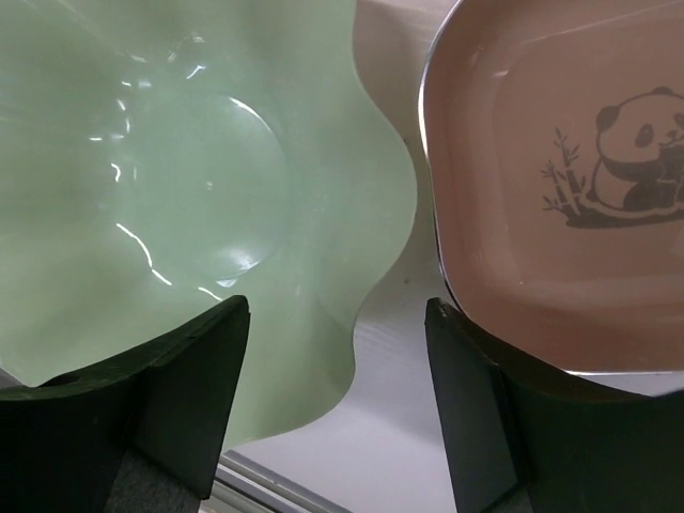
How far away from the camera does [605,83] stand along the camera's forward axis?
0.15 meters

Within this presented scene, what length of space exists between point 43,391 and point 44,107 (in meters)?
0.20

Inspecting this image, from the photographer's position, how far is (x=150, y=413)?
0.253 ft

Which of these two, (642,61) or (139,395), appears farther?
(642,61)

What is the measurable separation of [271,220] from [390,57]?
0.09 meters

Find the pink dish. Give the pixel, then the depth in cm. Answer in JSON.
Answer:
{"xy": [555, 192], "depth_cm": 16.7}

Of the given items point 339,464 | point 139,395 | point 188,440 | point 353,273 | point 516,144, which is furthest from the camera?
point 339,464

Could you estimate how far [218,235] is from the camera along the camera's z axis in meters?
0.22

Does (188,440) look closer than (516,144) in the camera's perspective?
Yes

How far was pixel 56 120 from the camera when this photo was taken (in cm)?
21.3

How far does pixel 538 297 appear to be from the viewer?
17.4 cm

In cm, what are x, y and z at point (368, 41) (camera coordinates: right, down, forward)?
(0.7, -9.1, 17.9)

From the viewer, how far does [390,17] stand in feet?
0.57

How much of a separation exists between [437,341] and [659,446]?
0.285 ft

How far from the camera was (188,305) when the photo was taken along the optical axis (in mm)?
232

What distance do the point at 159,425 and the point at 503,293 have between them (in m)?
0.14

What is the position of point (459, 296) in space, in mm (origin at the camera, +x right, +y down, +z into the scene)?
(39, 16, 154)

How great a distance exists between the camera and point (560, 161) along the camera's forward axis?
0.540 feet
